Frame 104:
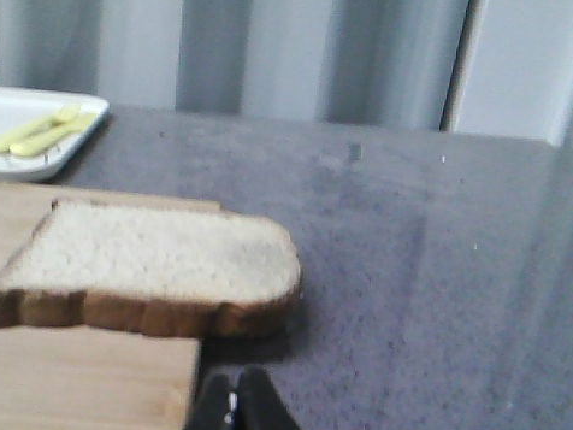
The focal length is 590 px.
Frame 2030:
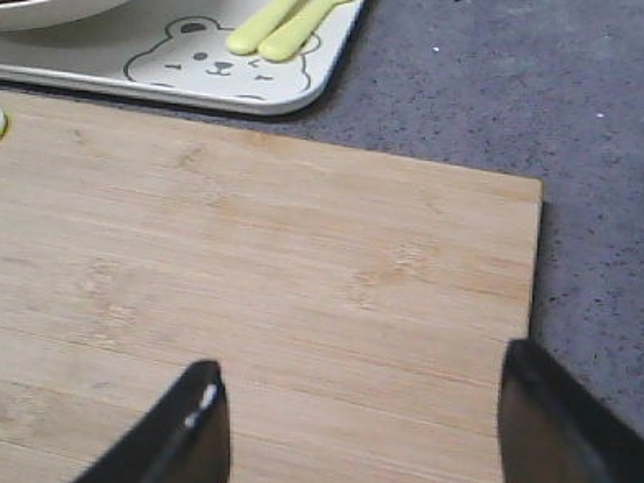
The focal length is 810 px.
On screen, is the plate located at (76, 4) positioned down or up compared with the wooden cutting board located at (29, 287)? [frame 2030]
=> up
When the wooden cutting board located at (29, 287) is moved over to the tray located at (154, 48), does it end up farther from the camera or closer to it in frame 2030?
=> farther
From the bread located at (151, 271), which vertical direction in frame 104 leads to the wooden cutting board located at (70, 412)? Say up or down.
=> down
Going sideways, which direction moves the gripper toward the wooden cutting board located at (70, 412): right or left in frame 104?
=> left
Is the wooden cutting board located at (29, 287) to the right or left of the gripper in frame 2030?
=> left
